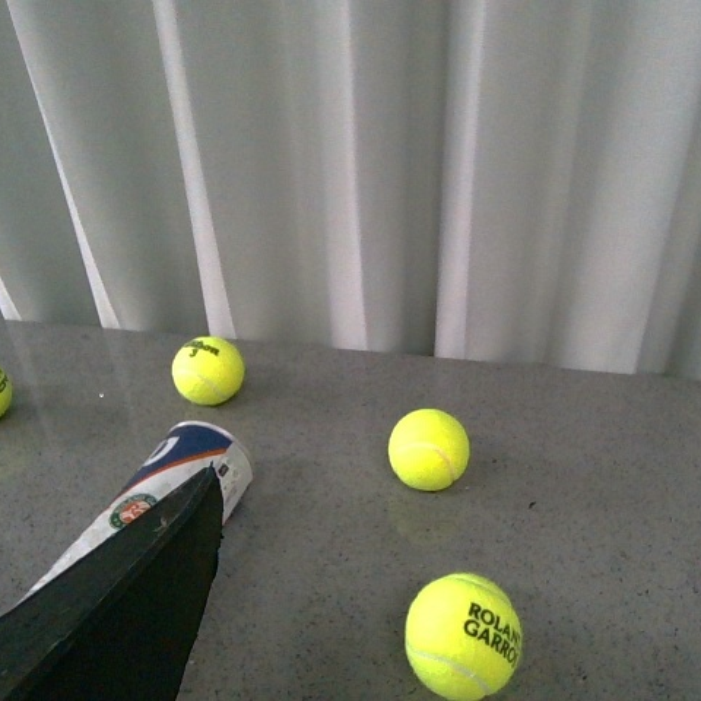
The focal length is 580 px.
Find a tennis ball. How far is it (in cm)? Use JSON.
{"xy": [463, 641], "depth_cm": 30.6}
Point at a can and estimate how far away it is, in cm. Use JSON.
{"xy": [194, 446], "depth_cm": 42.1}
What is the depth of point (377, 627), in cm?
38.3
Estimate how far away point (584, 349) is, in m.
0.680
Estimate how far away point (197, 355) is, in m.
0.564
